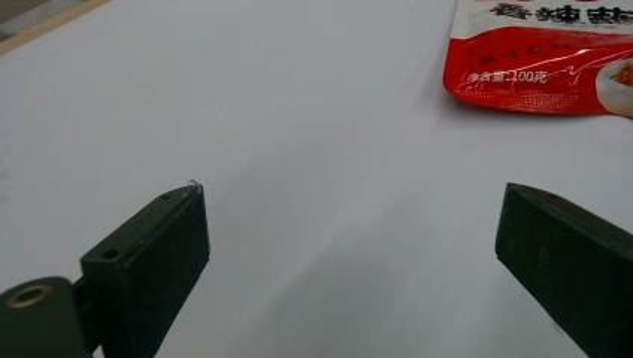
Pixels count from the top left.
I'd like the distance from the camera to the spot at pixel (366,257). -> Around 0.146 m.
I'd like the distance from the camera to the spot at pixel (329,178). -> Around 0.172 m.
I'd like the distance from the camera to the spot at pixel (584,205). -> Around 0.145 m.
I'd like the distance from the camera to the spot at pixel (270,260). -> Around 0.151 m.
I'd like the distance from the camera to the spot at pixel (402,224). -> Around 0.152 m.
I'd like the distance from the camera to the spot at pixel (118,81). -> Around 0.248 m.
